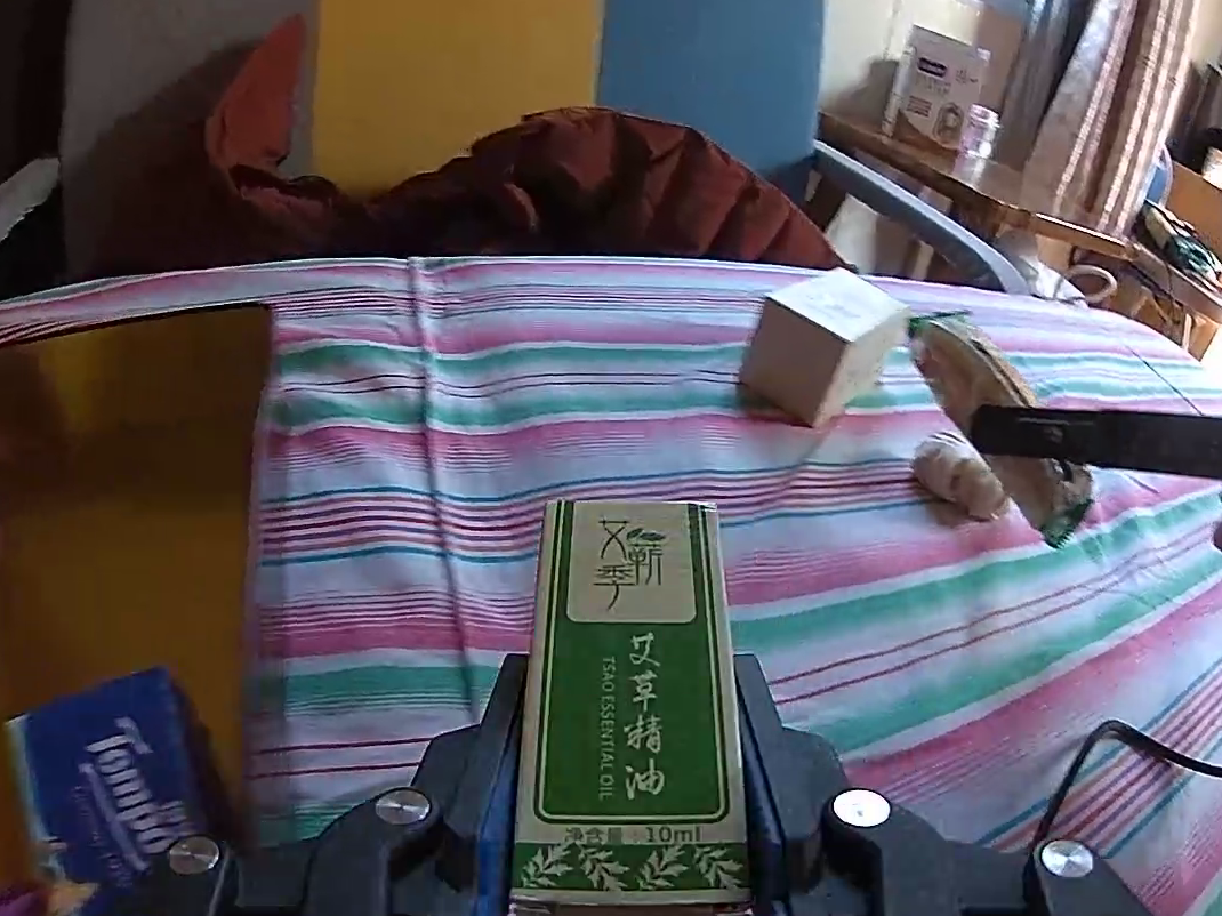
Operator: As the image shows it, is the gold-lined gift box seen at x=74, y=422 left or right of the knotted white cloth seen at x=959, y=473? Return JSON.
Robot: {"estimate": "left"}
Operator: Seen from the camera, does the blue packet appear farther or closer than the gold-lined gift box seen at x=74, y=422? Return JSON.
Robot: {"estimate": "closer"}
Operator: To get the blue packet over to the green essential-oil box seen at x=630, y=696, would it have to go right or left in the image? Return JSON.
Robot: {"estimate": "right"}
